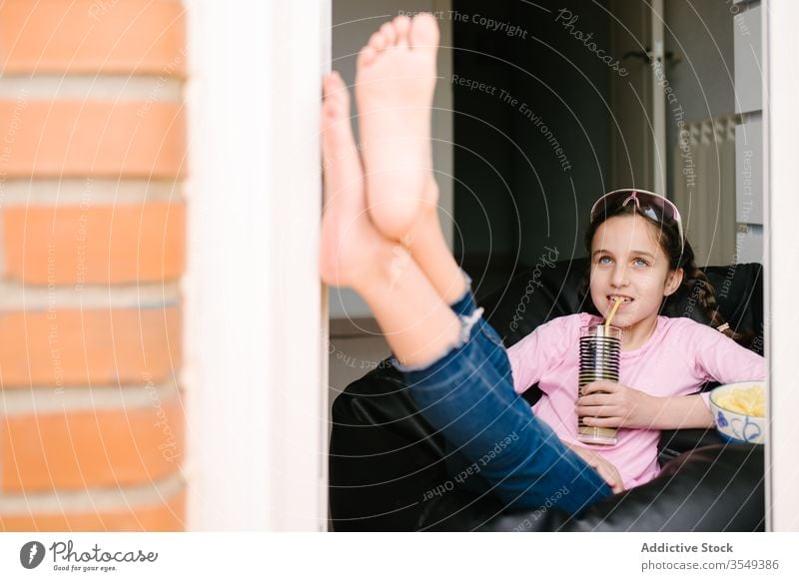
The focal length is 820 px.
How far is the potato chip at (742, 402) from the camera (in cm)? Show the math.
Edges: (711, 400), (766, 400)
Physical span ≈ 7.2 cm
Span in the image = 766 - 711 = 55 px
Distance from the camera = focal length × physical span / span in the image = 820 × 7.2 / 55 = 107.3 cm
